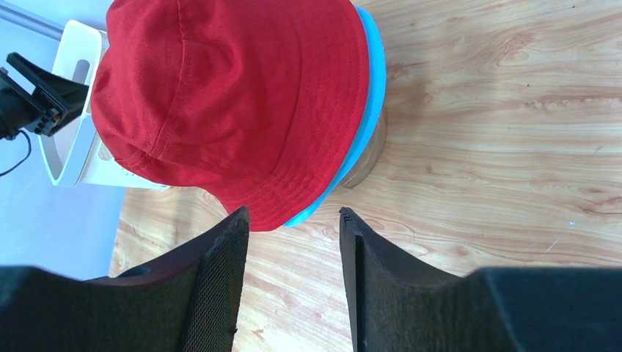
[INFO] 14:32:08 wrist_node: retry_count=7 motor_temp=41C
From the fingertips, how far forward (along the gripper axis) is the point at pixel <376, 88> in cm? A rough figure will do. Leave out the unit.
12
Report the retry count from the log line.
7
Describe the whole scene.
A red fabric hat rests on a light blue item above a light wood-grain surface. A white container and part of a black device are at the upper left, beside a pale blue area. Two dark gripper fingers reach in from the bottom of the view.
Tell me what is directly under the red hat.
A light blue item with a smooth curved edge is directly under the red hat.
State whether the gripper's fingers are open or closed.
Open
